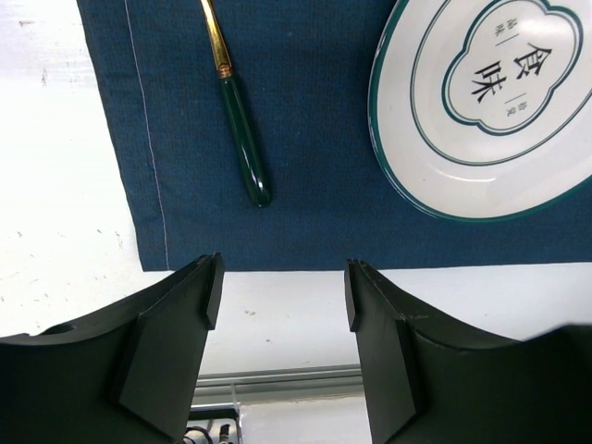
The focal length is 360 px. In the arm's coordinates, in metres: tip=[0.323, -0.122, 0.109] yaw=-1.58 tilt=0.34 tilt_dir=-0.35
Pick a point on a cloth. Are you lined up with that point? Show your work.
Cloth: at (302, 55)
Going straight down, the gripper lands at: (270, 171)
Error right in the image ≈ 0.020 m
Error up in the image ≈ 0.068 m
Image right, in the arm's axes = (cos(yaw), sin(yaw)) = (cos(-1.58), sin(-1.58)) = (-0.009, -1.000)
Image up, in the arm's axes = (-sin(yaw), cos(yaw)) = (1.000, -0.009)
Move = error right · image right + error up · image up = 0.020 · (-0.009, -1.000) + 0.068 · (1.000, -0.009) = (0.068, -0.021) m
Goal = tip + move = (0.323, -0.122) + (0.068, -0.021) = (0.391, -0.143) m
Length of the move = √(0.068² + (-0.021)²) = 0.071 m
Lined up (within 0.02 m)? 0.071 ≥ 0.02, so no
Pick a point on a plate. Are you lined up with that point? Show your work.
Plate: at (479, 110)
Going straight down, the gripper lands at: (270, 171)
Error right in the image ≈ 0.128 m
Error up in the image ≈ 0.037 m
Image right, in the arm's axes = (cos(yaw), sin(yaw)) = (cos(-1.58), sin(-1.58)) = (-0.009, -1.000)
Image up, in the arm's axes = (-sin(yaw), cos(yaw)) = (1.000, -0.009)
Move = error right · image right + error up · image up = 0.128 · (-0.009, -1.000) + 0.037 · (1.000, -0.009) = (0.036, -0.128) m
Goal = tip + move = (0.323, -0.122) + (0.036, -0.128) = (0.359, -0.250) m
Length of the move = √(0.036² + (-0.128)²) = 0.133 m
Lined up (within 0.02 m)? 0.133 ≥ 0.02, so no
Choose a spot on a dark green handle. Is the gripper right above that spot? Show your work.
Dark green handle: at (250, 159)
Going straight down, the gripper lands at: (270, 171)
Error right in the image ≈ -0.011 m
Error up in the image ≈ 0.011 m
Image right, in the arm's axes = (cos(yaw), sin(yaw)) = (cos(-1.58), sin(-1.58)) = (-0.009, -1.000)
Image up, in the arm's axes = (-sin(yaw), cos(yaw)) = (1.000, -0.009)
Move = error right · image right + error up · image up = -0.011 · (-0.009, -1.000) + 0.011 · (1.000, -0.009) = (0.011, 0.011) m
Goal = tip + move = (0.323, -0.122) + (0.011, 0.011) = (0.334, -0.111) m
Length of the move = √(0.011² + 0.011²) = 0.016 m
Lined up (within 0.02 m)? 0.016 < 0.02, so yes
